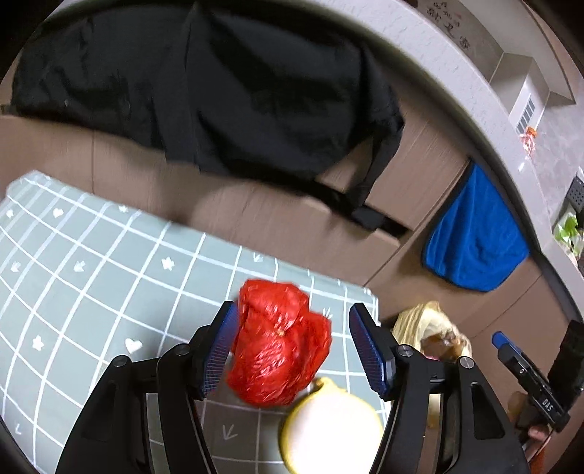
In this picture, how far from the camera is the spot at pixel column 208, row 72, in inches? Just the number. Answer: 6
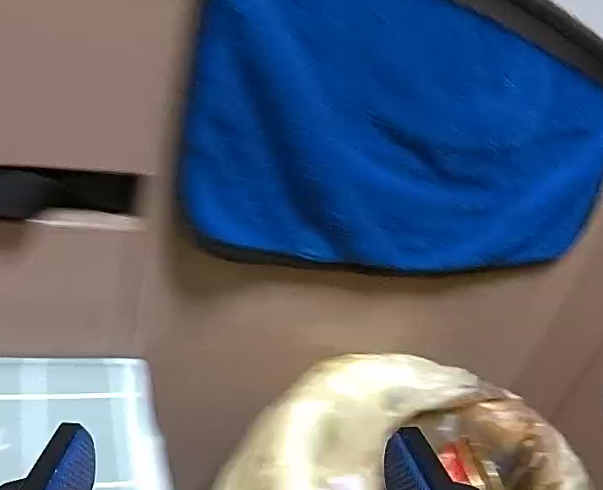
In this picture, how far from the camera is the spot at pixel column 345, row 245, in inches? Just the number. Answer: 12
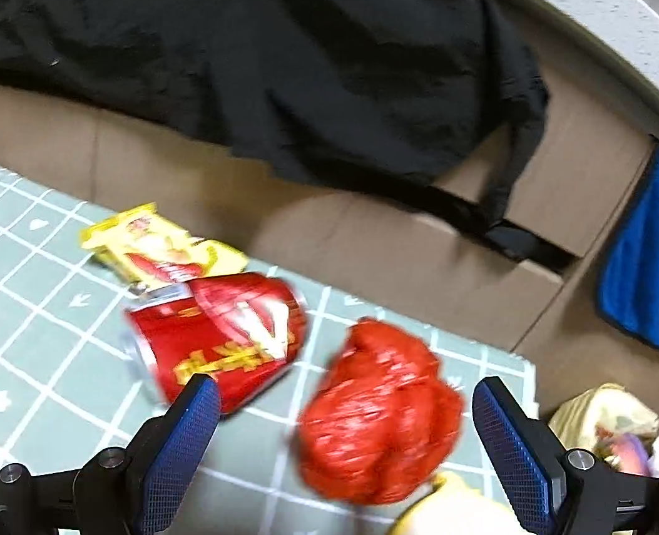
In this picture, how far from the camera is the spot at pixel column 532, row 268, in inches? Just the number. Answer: 12
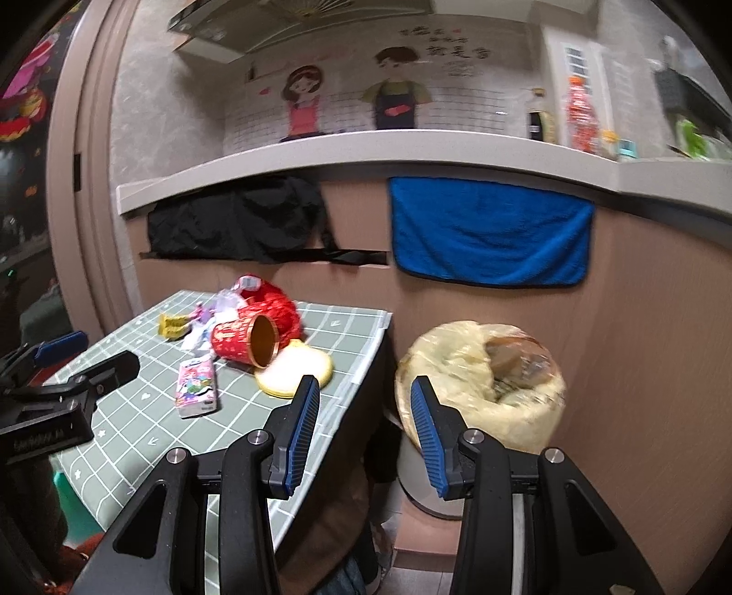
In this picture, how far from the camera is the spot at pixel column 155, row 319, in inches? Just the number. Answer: 21
